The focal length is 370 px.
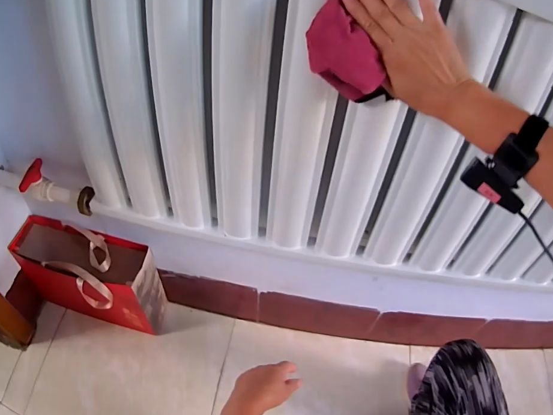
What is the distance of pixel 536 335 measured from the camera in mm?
879

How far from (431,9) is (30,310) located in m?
1.15

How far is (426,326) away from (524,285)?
34.9 cm

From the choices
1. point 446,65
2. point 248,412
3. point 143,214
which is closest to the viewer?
point 446,65

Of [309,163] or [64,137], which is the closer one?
[309,163]

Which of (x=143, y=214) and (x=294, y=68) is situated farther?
(x=143, y=214)

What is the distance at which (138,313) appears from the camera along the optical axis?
2.796 feet

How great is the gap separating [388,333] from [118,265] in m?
0.71

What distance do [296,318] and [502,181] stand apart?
703mm

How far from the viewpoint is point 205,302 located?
993 millimetres

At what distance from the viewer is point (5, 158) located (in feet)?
2.30

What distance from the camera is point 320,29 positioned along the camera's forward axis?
319 millimetres

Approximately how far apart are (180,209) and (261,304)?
410mm

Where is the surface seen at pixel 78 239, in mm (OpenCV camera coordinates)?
(-494, 86, 826)

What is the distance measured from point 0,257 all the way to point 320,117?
0.84 metres

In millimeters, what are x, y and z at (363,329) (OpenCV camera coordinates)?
(221, 322, 916)

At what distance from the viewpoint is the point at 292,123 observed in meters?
0.46

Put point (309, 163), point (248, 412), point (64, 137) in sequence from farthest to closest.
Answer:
point (64, 137) → point (309, 163) → point (248, 412)

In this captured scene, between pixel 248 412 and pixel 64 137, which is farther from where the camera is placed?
pixel 64 137

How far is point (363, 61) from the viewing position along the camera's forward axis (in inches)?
12.52

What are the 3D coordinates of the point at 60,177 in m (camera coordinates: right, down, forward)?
(-0.471, -0.055, 0.704)

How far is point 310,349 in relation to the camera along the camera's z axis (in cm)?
94.2

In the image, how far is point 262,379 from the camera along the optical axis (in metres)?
0.44
